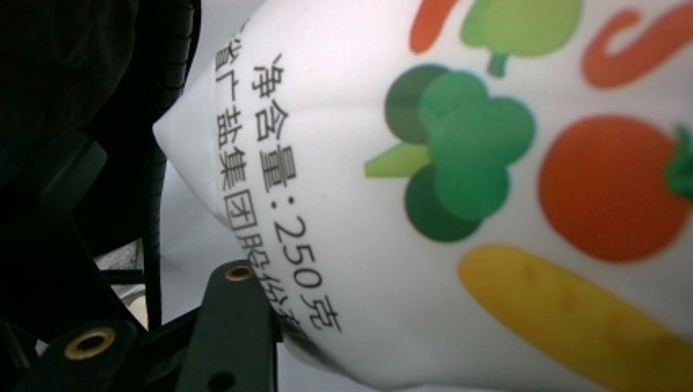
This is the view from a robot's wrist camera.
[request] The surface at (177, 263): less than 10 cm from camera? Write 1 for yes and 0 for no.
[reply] 0
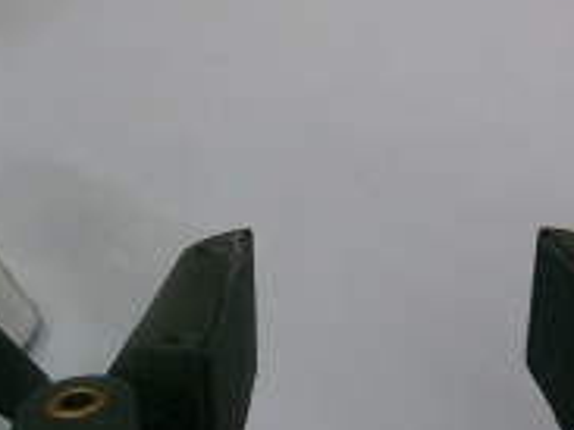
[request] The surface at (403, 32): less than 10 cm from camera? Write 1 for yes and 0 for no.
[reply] 0
